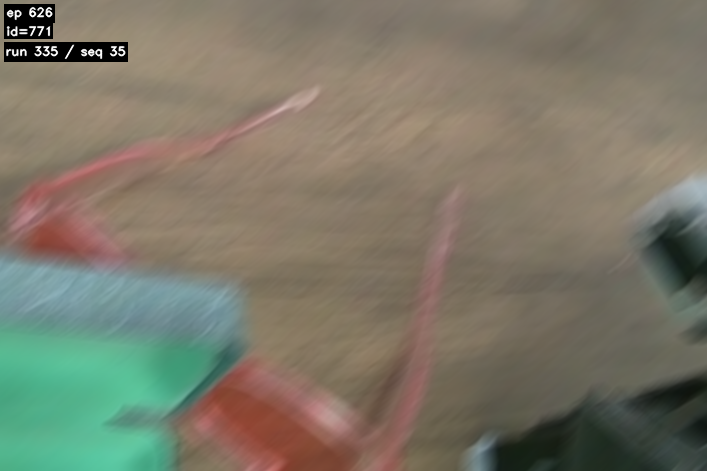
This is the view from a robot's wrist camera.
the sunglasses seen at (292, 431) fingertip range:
17 centimeters.
